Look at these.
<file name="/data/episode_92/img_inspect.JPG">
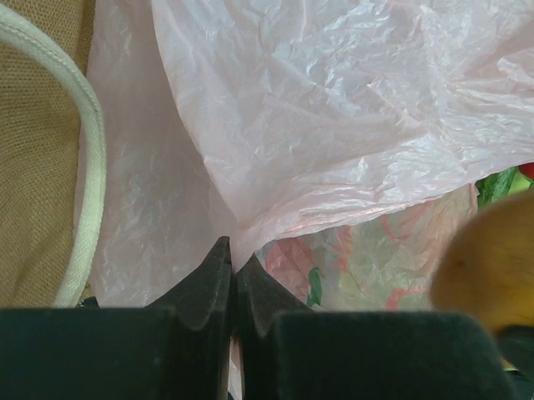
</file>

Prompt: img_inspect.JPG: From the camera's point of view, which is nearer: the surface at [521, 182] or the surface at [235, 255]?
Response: The surface at [235, 255]

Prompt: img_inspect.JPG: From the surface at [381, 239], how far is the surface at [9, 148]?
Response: 265 mm

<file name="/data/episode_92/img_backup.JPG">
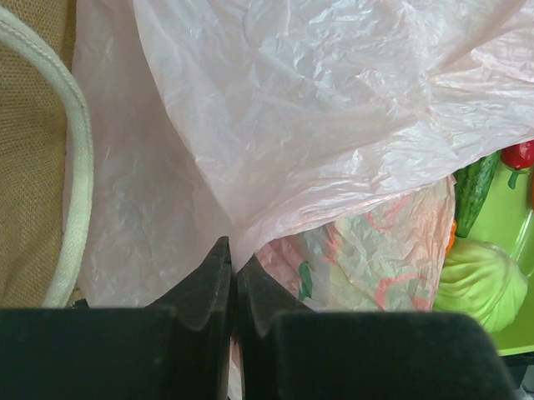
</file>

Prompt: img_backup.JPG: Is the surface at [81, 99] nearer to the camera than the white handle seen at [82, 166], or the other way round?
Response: The surface at [81, 99]

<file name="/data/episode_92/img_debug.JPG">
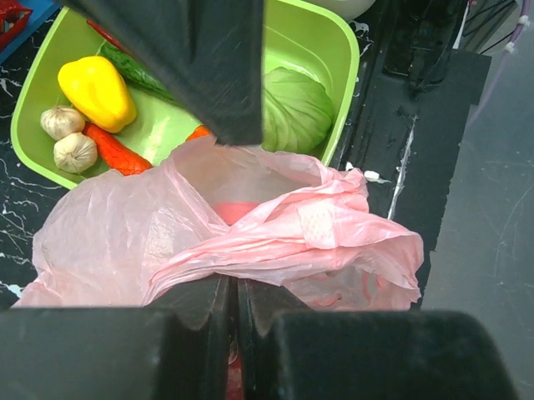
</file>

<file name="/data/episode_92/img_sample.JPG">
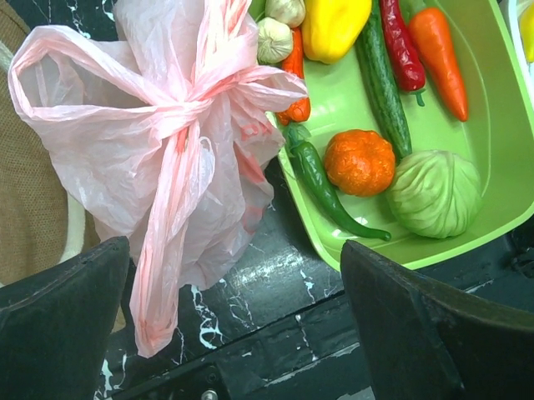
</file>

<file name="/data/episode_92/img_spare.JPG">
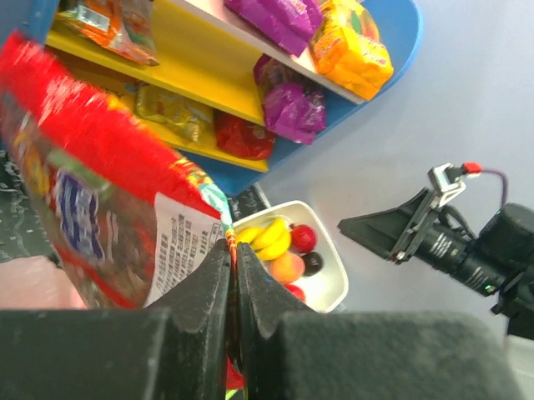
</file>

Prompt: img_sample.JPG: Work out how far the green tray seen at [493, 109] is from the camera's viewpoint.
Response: 445 mm

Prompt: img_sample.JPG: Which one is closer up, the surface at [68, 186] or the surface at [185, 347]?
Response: The surface at [68, 186]

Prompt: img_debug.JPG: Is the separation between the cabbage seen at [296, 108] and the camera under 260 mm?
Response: No

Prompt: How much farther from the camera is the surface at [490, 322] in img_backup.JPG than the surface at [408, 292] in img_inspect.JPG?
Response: 59 mm

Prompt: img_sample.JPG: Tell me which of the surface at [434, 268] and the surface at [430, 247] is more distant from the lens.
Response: The surface at [434, 268]

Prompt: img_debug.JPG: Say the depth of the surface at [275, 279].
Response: 101 mm

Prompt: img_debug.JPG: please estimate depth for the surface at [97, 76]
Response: 409 mm

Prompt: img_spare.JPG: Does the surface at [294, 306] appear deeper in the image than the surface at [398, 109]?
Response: No

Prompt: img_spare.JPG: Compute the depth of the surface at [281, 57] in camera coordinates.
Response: 530 mm

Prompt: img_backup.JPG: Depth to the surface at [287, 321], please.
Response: 33 mm

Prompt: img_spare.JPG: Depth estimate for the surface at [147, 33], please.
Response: 502 mm

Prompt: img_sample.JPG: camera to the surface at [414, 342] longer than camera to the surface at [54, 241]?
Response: No

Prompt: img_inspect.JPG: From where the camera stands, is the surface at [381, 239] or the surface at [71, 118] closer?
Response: The surface at [71, 118]

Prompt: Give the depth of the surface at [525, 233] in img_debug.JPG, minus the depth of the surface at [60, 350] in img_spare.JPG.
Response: 377 mm

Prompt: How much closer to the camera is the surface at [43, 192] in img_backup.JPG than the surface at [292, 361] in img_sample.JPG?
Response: 193 mm

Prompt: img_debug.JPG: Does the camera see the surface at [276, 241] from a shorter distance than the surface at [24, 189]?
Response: Yes

